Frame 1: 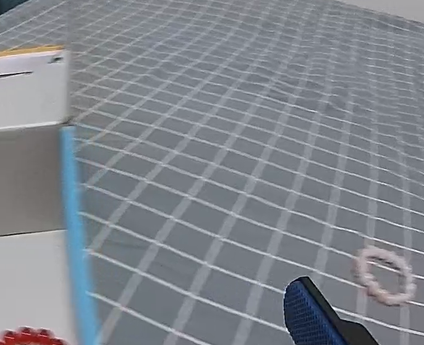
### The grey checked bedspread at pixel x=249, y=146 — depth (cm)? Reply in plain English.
Close to 50.2 centimeters.

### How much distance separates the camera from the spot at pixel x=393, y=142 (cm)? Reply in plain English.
It's roughly 58.1 centimeters from the lens.

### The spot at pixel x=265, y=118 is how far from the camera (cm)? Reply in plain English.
The depth is 57.0 centimeters.

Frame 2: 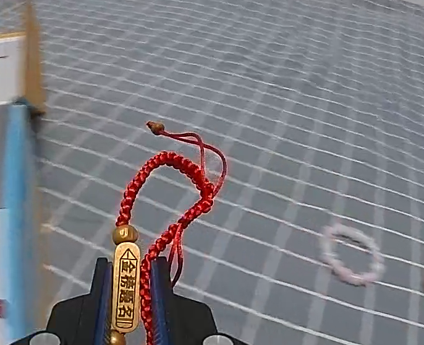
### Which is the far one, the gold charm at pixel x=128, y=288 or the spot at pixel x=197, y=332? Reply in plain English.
I'd go with the gold charm at pixel x=128, y=288.

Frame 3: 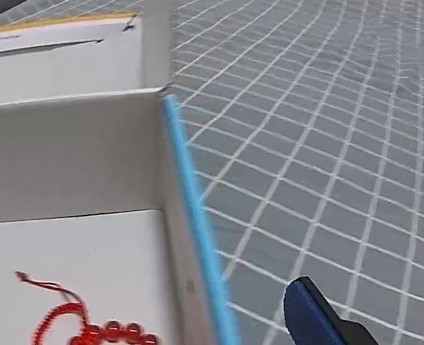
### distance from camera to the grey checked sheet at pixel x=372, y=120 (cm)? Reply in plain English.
That's 49.3 centimeters.

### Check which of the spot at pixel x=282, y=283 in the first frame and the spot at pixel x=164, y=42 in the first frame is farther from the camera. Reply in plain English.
The spot at pixel x=164, y=42 in the first frame is the farther one.

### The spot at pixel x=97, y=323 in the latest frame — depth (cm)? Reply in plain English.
Estimated at 24.5 centimeters.

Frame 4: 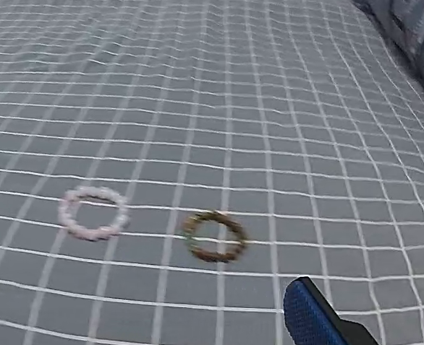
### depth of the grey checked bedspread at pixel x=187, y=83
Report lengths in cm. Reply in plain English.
Depth: 59.8 centimeters.

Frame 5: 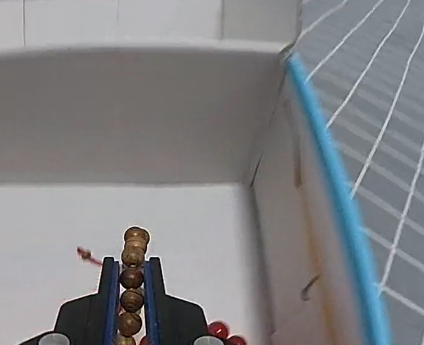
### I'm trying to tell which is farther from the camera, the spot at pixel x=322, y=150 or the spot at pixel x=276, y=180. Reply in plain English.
The spot at pixel x=276, y=180 is more distant.

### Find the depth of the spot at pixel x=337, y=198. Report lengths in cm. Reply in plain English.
The depth is 14.7 centimeters.

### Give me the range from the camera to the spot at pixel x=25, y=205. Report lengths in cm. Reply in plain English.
Depth: 25.3 centimeters.

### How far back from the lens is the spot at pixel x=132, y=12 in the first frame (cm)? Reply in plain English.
Looks like 87.2 centimeters.

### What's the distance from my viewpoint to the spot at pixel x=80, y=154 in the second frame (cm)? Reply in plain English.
About 40.9 centimeters.

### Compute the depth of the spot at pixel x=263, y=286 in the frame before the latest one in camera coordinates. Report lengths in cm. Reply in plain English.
Somewhere near 32.2 centimeters.

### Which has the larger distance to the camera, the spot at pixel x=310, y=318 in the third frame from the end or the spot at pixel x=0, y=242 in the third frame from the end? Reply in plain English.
Probably the spot at pixel x=0, y=242 in the third frame from the end.

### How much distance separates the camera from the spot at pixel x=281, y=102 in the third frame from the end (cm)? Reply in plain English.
Somewhere near 49.3 centimeters.

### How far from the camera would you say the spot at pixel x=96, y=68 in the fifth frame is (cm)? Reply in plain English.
Its depth is about 19.4 centimeters.

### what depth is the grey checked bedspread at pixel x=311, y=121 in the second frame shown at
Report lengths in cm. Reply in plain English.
It's about 54.1 centimeters away.

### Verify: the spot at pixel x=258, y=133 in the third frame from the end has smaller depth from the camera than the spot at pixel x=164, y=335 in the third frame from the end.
no

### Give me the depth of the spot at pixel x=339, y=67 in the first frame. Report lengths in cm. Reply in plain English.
It's roughly 78.1 centimeters from the lens.

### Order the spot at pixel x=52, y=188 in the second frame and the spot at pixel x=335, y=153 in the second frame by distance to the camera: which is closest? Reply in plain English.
Looks like the spot at pixel x=52, y=188 in the second frame.

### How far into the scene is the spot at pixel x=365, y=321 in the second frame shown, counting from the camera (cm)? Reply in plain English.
Depth: 29.6 centimeters.

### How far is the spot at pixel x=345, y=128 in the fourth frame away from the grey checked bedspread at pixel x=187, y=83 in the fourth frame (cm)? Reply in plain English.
My estimate is 25.6 centimeters.

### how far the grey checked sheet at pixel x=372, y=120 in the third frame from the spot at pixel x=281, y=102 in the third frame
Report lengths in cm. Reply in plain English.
roughly 13.4 centimeters

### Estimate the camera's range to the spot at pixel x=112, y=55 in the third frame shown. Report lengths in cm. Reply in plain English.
The depth is 44.8 centimeters.

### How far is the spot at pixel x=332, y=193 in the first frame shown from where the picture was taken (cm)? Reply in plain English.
44.9 centimeters or so.

